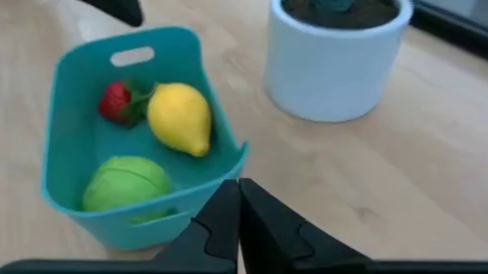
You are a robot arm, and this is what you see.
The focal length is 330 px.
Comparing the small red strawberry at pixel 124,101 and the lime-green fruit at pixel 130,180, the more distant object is the small red strawberry.
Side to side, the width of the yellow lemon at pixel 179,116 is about 43 millimetres.
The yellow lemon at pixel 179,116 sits 214 millimetres from the camera.
